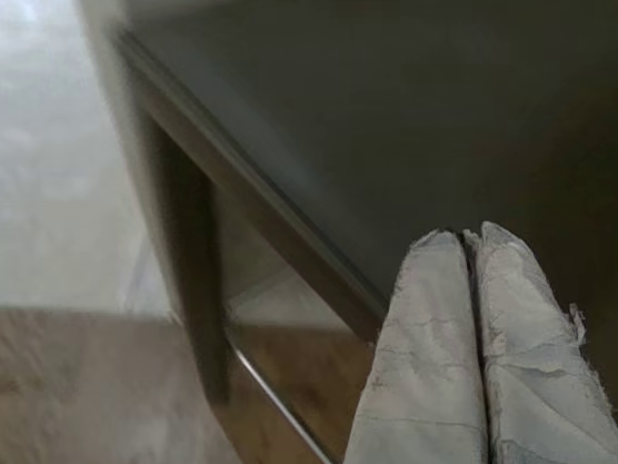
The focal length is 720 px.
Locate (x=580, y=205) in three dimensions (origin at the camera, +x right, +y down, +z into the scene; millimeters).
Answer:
(165, -17, 426)

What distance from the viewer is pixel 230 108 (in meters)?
0.478

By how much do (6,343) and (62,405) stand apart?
0.431ft

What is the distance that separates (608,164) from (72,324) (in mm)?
820

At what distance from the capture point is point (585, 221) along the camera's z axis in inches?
16.48

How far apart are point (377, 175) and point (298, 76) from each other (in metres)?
0.100

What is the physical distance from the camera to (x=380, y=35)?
1.719ft

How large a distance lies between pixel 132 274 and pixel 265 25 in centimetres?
65.7

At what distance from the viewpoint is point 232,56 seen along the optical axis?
1.672 ft

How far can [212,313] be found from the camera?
30.98 inches

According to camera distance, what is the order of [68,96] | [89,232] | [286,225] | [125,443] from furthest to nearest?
[68,96] → [89,232] → [125,443] → [286,225]

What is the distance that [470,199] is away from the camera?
43.0cm

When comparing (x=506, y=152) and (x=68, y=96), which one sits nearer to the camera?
(x=506, y=152)

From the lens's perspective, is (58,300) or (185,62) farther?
(58,300)

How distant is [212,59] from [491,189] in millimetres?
207

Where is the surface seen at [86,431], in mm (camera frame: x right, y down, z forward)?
(-284, 258, 958)

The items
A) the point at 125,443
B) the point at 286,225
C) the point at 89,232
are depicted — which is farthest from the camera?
the point at 89,232

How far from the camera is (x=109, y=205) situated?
3.925ft

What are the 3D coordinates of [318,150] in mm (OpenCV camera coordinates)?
(7, -49, 456)

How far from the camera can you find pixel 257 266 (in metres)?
1.117

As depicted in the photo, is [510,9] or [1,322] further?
[1,322]

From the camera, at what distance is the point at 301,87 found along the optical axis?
49.2 centimetres

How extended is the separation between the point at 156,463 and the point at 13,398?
21.2 cm
